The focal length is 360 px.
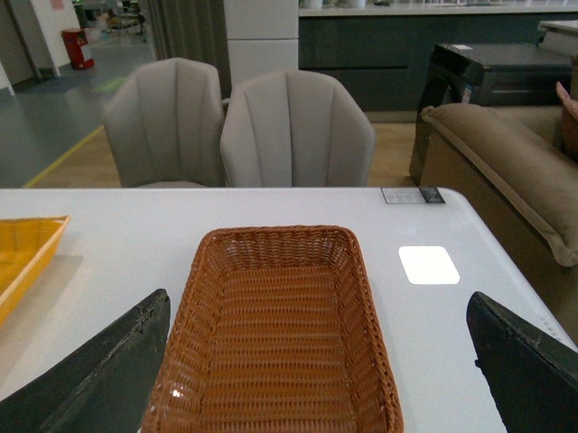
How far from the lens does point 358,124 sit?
3.520ft

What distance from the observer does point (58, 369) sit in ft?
0.223

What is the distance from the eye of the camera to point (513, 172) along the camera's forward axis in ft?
3.389

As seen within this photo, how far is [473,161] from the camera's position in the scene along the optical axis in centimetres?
119.4

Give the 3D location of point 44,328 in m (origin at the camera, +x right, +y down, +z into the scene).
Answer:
(-0.354, 0.157, 0.516)

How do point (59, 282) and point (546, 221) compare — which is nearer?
point (59, 282)

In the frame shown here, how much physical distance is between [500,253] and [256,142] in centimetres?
74.8

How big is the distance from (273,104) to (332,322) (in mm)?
809

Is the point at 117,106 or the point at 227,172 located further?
the point at 117,106

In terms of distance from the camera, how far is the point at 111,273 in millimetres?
608

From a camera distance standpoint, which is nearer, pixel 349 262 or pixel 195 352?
pixel 195 352

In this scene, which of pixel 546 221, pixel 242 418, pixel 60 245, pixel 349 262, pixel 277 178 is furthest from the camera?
pixel 277 178

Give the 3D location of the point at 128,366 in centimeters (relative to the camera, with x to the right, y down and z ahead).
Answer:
(-3.5, 3.2, 7.8)

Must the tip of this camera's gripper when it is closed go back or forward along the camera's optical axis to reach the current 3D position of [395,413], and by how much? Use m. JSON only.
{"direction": "forward", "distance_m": 0.229}

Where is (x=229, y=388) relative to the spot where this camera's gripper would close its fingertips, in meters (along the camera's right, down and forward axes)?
(-0.077, 0.173, 0.316)

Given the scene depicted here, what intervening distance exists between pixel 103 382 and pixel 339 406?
0.381 m

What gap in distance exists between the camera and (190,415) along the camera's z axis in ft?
1.255

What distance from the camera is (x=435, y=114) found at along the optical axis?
150.0 centimetres

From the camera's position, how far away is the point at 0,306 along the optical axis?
48.7 centimetres

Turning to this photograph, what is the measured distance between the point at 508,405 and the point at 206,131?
1.331m

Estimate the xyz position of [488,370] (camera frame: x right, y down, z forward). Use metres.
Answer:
(0.050, 0.038, 0.090)

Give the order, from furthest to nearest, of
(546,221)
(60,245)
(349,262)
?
(546,221) > (60,245) > (349,262)

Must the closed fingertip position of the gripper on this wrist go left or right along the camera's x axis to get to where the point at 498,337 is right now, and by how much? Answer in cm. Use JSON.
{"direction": "right", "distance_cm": 4.2}

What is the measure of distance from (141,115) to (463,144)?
119.8 centimetres

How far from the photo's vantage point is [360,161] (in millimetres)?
1096

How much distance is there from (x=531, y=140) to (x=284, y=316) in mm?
1100

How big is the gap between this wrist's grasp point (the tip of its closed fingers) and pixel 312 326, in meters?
0.408
